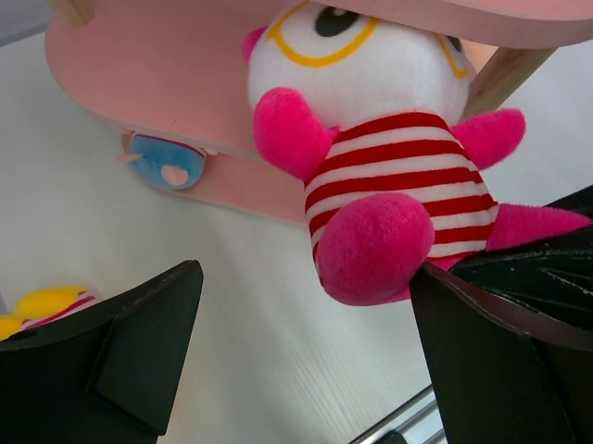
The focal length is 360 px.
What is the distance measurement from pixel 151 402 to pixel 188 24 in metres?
0.316

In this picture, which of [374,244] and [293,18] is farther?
[293,18]

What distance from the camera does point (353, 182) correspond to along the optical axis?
0.151m

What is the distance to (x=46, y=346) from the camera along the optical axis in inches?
2.47

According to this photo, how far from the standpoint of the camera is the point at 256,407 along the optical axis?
1.353ft

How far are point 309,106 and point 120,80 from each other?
0.706 feet

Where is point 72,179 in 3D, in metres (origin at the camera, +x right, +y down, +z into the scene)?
(-0.300, -0.056, 0.470)

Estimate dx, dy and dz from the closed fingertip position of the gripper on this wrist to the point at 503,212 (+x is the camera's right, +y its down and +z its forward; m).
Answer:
(0.085, -0.023, 0.003)

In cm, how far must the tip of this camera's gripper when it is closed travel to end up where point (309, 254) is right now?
32.0

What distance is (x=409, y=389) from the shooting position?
43.2cm

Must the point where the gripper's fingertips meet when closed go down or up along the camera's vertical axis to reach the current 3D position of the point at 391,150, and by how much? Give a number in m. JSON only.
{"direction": "up", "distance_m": 0.049}

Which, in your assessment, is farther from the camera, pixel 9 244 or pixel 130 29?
pixel 9 244

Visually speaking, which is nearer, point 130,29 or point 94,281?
point 130,29

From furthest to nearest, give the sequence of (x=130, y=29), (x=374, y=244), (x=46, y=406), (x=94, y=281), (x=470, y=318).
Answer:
1. (x=94, y=281)
2. (x=130, y=29)
3. (x=374, y=244)
4. (x=470, y=318)
5. (x=46, y=406)

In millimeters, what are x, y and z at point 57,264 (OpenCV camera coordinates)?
(-298, 51, 438)

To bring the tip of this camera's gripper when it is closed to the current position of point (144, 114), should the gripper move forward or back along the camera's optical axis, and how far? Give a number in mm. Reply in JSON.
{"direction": "forward", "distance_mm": 143}

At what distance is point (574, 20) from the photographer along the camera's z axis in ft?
0.464

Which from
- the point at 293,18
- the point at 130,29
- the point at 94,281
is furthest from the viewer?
the point at 94,281

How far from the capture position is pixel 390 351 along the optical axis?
44.4cm

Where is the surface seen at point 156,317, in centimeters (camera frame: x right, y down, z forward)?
(-4.2, 2.8, 10.5)

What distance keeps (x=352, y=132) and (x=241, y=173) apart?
1.090 ft

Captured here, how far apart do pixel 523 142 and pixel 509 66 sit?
350mm

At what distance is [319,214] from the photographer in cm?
15.5

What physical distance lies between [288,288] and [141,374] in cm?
36.1

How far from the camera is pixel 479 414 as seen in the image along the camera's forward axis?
0.089m

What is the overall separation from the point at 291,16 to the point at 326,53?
35 millimetres

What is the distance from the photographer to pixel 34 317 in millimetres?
351
